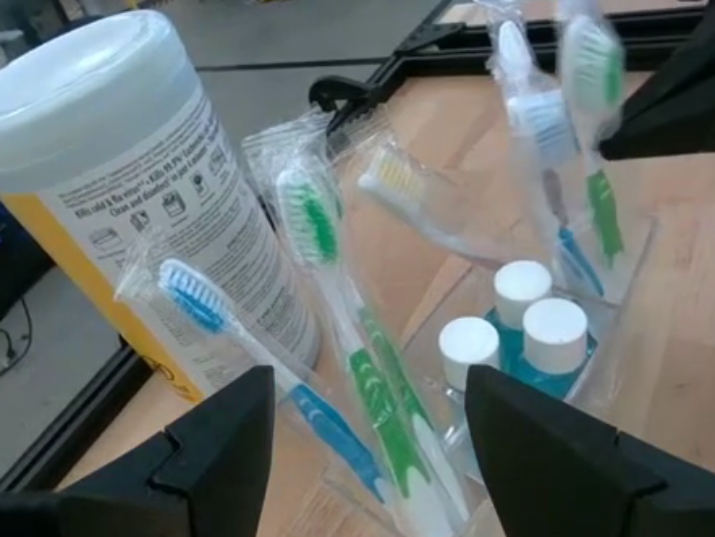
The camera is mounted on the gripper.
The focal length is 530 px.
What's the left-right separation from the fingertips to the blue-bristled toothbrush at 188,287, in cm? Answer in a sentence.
The sideways correction needed to align the end effector with the blue-bristled toothbrush at 188,287 is 5.2 cm left.
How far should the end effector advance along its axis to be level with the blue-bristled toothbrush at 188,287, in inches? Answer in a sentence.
Moving straight along its axis, the tool tip reaches the level of the blue-bristled toothbrush at 188,287 after 2.4 in.
